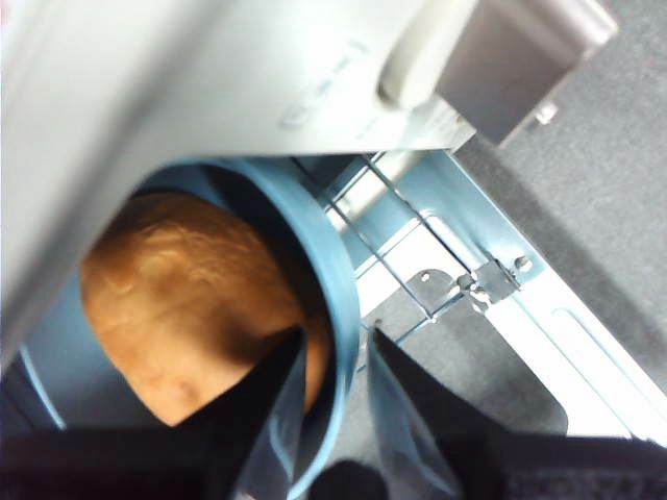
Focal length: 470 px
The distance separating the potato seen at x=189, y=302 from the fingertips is 4.3 centimeters.
